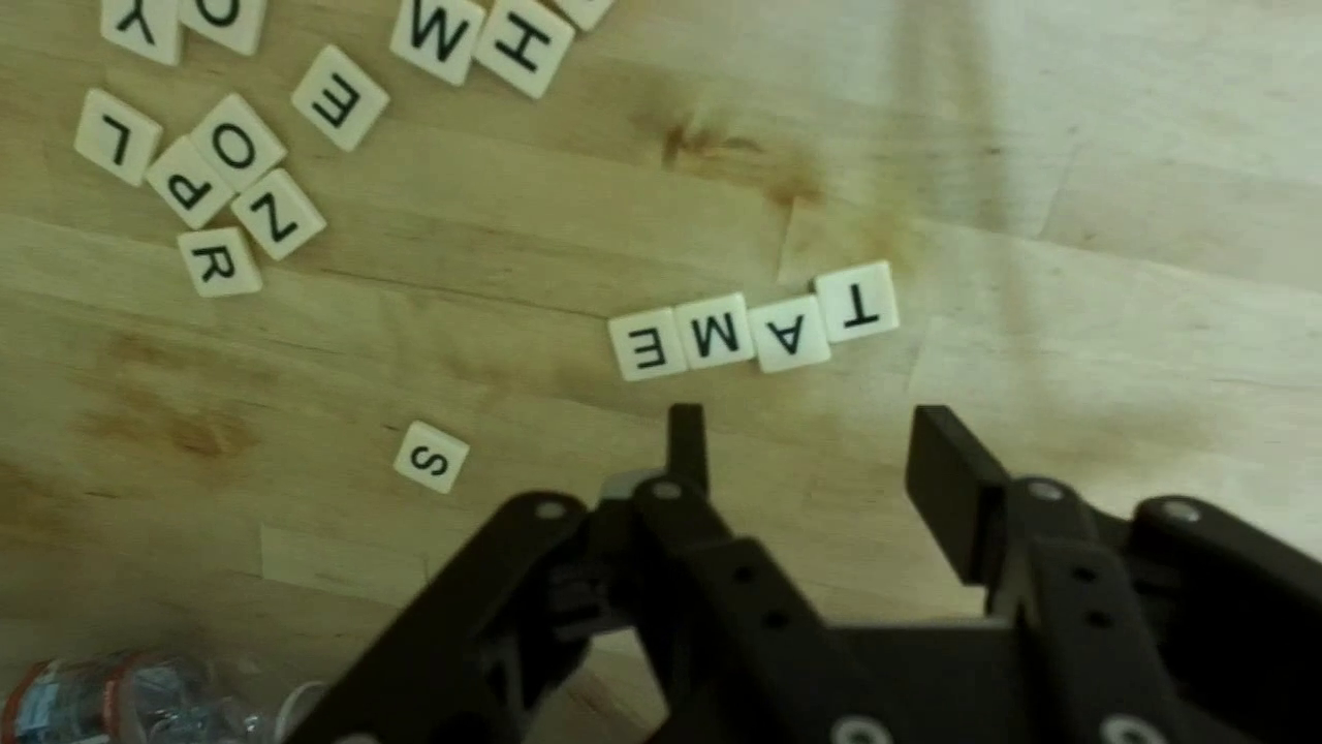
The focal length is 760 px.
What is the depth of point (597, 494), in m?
0.235
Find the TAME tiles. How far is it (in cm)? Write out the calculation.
Pixel: (761, 328)
Edges: (617, 362), (896, 302)
Size in the image = √((896 - 617)² + (362 - 302)²) = 285 px
Actual size ≈ 7.6 cm
Depth = focal length · actual size / size in the image = 760 · 7.6 / 285 = 20.3 cm
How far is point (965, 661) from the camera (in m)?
0.090
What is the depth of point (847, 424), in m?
0.214
